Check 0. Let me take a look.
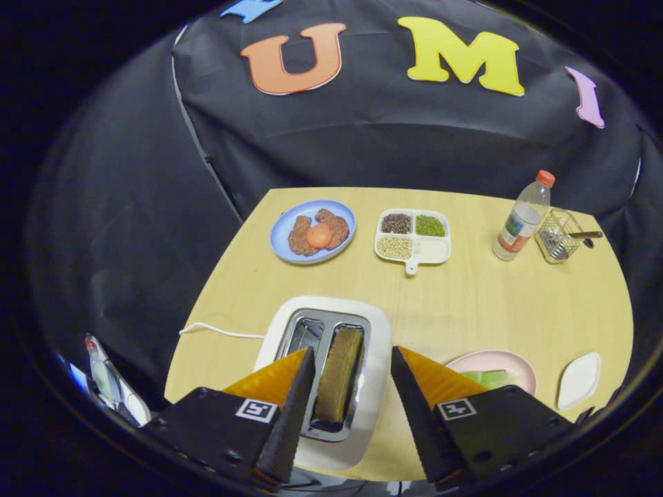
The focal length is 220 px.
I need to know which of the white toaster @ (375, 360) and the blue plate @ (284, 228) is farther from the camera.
blue plate
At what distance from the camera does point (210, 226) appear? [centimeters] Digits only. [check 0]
79.4
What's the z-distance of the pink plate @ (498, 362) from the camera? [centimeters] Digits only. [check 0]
22.2
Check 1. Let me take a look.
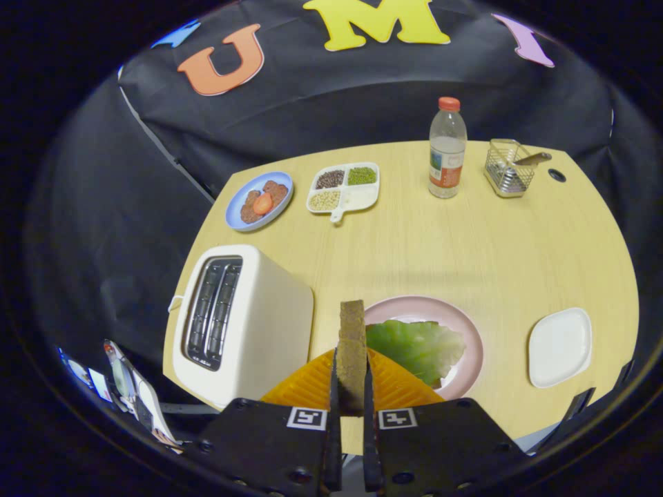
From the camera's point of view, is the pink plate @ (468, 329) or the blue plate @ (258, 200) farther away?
blue plate
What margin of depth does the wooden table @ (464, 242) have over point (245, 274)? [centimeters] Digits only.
10.6
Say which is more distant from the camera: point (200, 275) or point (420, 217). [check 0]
point (200, 275)
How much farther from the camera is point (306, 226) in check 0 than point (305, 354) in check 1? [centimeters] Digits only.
22.1
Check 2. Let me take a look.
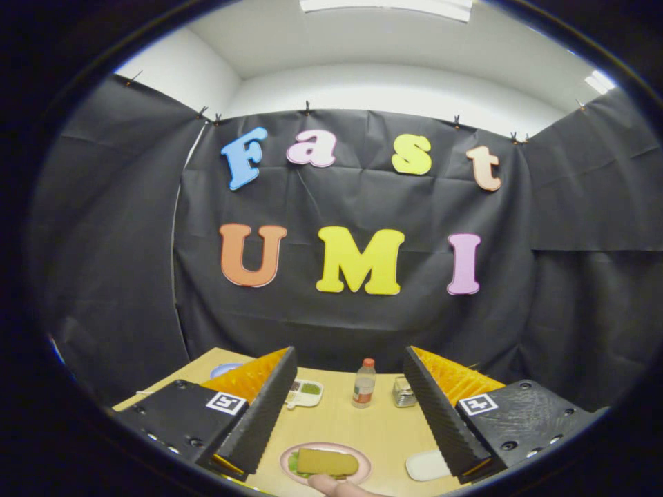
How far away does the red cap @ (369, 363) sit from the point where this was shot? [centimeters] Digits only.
51.7
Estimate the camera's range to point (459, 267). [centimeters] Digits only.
84.9
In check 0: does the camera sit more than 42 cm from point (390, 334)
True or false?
False
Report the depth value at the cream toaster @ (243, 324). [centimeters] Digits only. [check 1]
19.9
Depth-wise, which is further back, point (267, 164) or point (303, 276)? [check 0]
point (267, 164)
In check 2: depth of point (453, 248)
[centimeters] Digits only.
86.2
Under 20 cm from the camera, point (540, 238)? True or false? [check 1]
False
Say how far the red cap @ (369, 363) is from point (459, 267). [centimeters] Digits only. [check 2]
62.1
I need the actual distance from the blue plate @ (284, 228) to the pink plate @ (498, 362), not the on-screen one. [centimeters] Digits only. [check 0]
53.9
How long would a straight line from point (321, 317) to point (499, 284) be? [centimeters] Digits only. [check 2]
84.3
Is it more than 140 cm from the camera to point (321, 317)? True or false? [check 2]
False
